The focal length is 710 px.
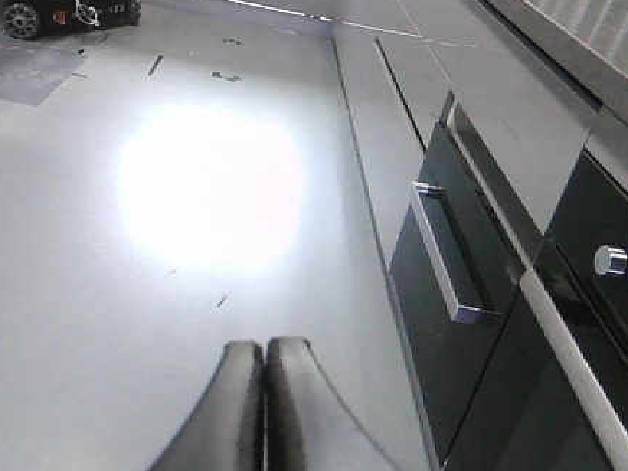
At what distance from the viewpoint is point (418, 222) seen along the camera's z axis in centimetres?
144.5

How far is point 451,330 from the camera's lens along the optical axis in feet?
4.18

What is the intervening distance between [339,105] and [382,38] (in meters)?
0.72

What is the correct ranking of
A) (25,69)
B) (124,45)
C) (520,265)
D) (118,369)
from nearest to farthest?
(520,265) < (118,369) < (25,69) < (124,45)

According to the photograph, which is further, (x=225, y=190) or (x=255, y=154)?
(x=255, y=154)

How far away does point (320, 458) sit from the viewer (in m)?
0.08

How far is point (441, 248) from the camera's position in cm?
130.6

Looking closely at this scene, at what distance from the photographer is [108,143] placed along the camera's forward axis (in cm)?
228.7

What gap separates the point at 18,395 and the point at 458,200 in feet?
2.94

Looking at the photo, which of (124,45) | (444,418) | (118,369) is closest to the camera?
(444,418)

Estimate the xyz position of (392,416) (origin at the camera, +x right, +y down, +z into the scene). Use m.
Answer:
(0.158, 0.369, 1.503)

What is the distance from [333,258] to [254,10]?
8.010ft

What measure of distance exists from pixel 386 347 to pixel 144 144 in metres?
1.12

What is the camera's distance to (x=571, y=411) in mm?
836

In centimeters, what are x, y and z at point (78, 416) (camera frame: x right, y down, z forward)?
(-43.2, 33.3, 130.9)

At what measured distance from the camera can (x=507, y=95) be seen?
1.15 m

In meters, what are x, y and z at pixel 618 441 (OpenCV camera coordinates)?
(0.280, 0.190, 0.702)

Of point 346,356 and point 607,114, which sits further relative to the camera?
point 346,356

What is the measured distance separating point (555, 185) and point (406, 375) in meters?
0.78

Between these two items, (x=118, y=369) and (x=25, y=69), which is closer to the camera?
(x=118, y=369)

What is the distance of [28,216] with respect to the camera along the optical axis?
71.78 inches

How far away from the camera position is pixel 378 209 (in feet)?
6.76

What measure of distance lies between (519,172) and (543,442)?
38.4cm
